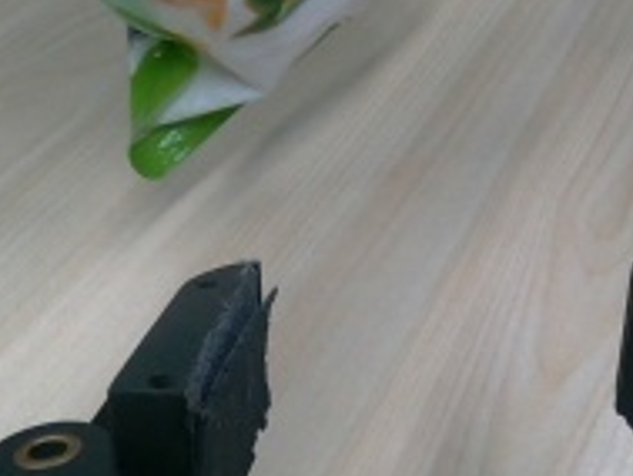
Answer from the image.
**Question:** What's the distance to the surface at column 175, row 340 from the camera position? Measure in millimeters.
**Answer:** about 82 mm

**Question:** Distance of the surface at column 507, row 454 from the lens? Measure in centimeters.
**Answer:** about 16 cm

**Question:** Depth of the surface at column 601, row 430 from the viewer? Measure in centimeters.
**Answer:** about 16 cm

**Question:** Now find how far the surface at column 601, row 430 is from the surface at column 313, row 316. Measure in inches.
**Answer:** about 3 in

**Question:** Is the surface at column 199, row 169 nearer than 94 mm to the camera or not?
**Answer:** no

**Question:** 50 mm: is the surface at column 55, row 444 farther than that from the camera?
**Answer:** yes

